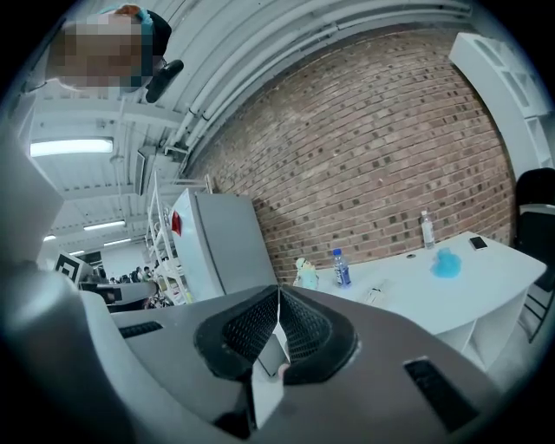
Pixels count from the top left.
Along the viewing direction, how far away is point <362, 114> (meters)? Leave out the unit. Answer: 0.626
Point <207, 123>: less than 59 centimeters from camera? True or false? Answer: False
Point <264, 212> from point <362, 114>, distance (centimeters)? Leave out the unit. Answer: 104.5
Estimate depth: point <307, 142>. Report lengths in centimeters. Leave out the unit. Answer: 85.5
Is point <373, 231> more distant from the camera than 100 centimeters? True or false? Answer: False
